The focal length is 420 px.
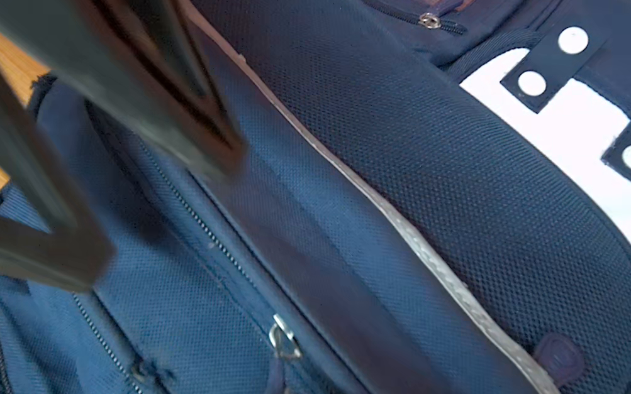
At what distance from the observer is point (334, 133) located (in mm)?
184

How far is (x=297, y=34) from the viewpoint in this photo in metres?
0.208

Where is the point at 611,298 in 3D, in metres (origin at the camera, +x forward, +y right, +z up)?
(0.175, 0.111, -0.036)

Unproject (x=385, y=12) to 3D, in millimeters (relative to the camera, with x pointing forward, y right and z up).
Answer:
(267, 42, 110)

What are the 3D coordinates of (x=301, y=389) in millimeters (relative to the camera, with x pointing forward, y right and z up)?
(123, -5, -51)

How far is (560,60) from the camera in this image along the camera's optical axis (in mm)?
254

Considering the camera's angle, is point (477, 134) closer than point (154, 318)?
No

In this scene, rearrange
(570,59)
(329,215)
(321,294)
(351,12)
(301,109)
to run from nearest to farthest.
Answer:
(321,294) → (329,215) → (301,109) → (351,12) → (570,59)

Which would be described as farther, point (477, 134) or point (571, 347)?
point (477, 134)

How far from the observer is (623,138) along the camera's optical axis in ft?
0.747

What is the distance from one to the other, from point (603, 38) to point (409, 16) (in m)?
0.112

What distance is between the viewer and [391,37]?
0.751 feet

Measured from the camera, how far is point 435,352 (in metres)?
0.140

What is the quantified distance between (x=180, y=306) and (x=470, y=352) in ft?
0.311

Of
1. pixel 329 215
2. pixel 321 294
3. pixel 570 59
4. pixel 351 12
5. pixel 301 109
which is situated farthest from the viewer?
pixel 570 59

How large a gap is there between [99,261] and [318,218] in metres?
0.075

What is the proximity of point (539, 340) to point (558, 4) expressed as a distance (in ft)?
0.722

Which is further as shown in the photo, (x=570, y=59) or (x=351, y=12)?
(x=570, y=59)

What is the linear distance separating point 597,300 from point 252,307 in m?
0.131

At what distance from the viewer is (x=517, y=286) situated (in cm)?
16.5

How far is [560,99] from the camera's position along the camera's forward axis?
0.239 meters

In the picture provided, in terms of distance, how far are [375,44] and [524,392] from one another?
0.157 metres

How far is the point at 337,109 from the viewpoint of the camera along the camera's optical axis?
0.191 metres
